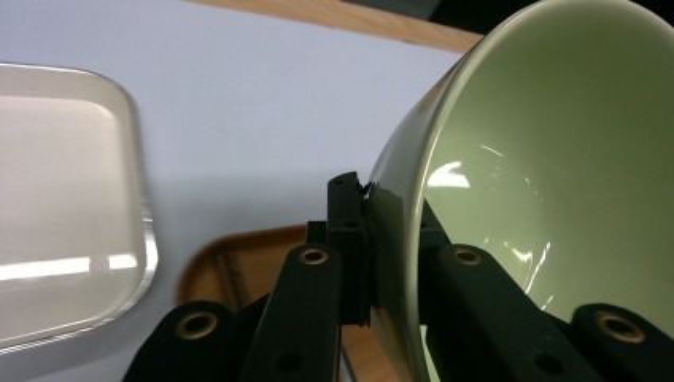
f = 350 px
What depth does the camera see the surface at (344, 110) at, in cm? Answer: around 31 cm
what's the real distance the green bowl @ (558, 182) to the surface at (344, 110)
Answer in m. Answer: around 0.19 m
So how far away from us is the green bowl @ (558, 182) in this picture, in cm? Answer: around 16 cm
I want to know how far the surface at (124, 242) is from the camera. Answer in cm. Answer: around 18 cm
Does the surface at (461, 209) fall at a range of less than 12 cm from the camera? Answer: no
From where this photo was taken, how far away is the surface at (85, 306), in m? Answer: around 0.16 m
